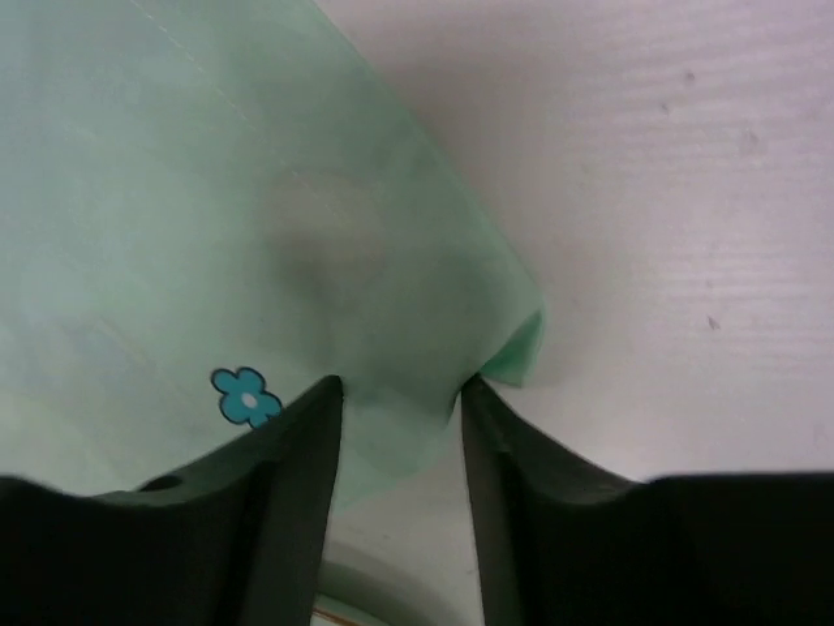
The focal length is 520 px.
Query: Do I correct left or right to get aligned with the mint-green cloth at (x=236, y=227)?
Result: To center on the mint-green cloth, the arm must translate left.
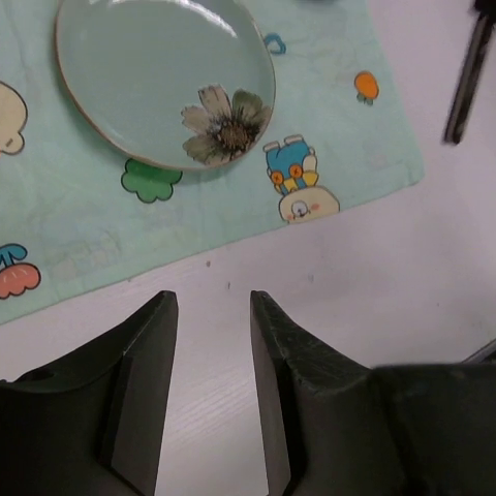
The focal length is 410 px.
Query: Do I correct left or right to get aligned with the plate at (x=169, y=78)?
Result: To center on the plate, the arm must translate left.
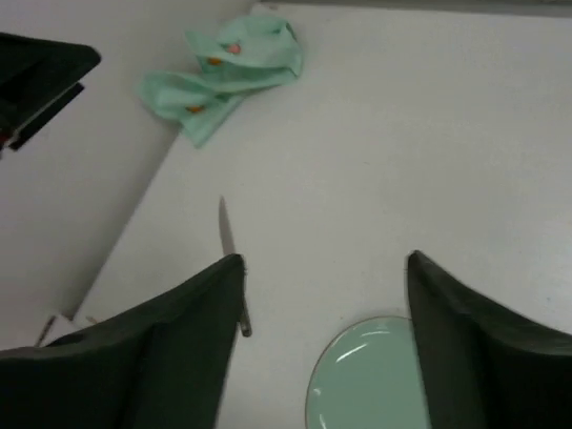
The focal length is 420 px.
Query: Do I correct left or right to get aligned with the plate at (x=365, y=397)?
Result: To center on the plate, the arm must translate right.
